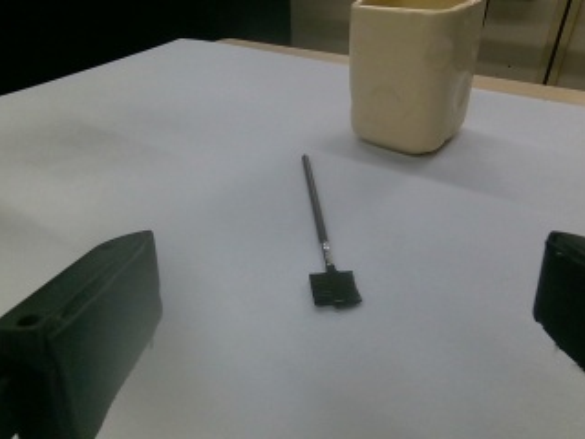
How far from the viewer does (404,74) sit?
28.0 cm

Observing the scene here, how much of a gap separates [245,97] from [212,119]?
0.06 m

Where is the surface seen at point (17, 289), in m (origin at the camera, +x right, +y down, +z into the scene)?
(-0.164, 0.042, 0.241)

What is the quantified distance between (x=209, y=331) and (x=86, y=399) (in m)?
0.14

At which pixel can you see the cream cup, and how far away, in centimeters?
(415,68), 27.3 centimeters

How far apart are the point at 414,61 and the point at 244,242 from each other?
170 mm

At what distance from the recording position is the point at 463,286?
210mm

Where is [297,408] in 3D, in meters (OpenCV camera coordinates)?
(0.002, 0.081, 0.168)

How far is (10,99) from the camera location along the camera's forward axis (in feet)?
1.69

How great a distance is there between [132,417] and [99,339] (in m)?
0.13

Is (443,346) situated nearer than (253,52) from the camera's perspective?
Yes

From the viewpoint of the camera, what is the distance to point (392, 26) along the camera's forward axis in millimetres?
269

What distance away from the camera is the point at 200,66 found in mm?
559

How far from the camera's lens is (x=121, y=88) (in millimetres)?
516

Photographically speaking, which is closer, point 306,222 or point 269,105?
point 306,222

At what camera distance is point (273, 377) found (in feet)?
0.59

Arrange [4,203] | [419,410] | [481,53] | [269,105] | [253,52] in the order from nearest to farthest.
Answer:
[419,410] → [4,203] → [269,105] → [253,52] → [481,53]

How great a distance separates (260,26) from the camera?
131.7 centimetres
